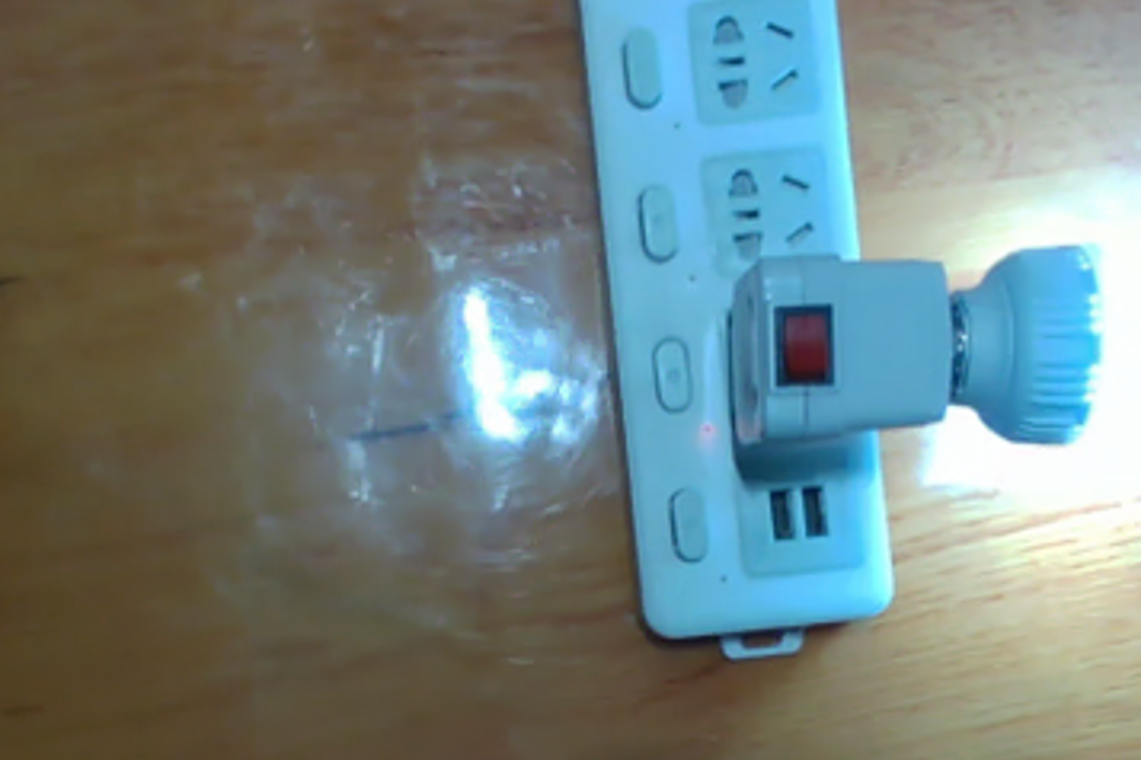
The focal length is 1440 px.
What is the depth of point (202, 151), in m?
0.432
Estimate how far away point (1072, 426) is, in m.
0.347
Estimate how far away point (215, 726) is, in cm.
43.3
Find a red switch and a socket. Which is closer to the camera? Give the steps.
Red switch: pixel (803, 320), depth: about 33.6 cm
Socket: pixel (733, 81), depth: about 39.9 cm
Comparison: 33.6 < 39.9
Answer: red switch
